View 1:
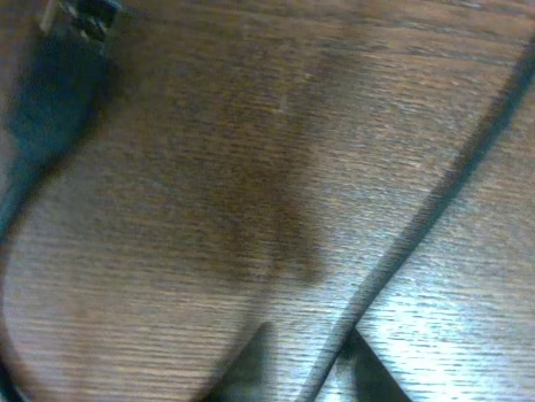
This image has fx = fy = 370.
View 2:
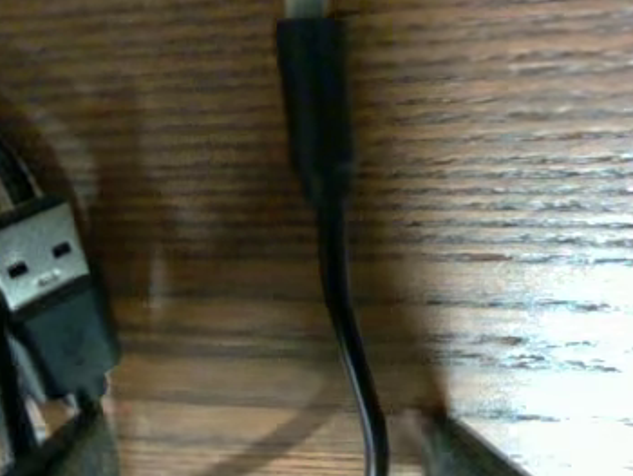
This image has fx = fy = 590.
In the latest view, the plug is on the left.
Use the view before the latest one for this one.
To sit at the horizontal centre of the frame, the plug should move right.
